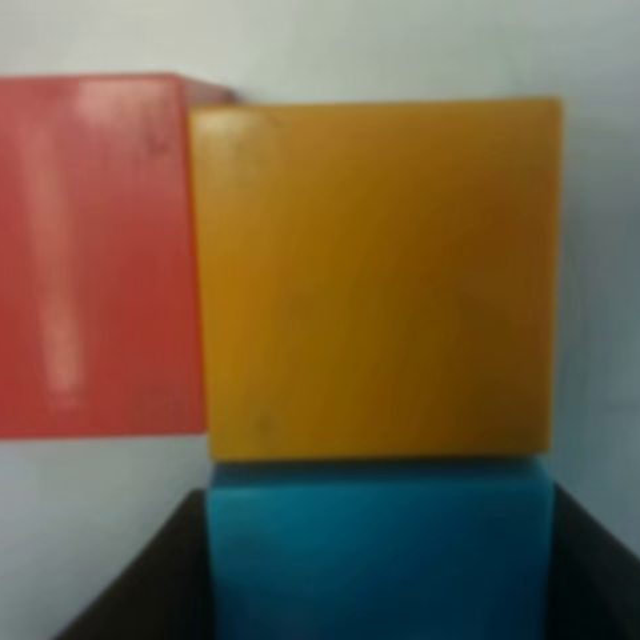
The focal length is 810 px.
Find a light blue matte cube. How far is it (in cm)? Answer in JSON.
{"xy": [375, 555], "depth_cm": 9.6}
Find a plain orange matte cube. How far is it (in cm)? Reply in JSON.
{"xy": [375, 272], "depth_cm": 9.7}
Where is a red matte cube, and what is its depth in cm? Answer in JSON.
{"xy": [48, 254], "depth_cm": 9.8}
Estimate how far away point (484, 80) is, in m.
0.12
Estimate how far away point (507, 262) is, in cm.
9.7
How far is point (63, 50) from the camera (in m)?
0.12
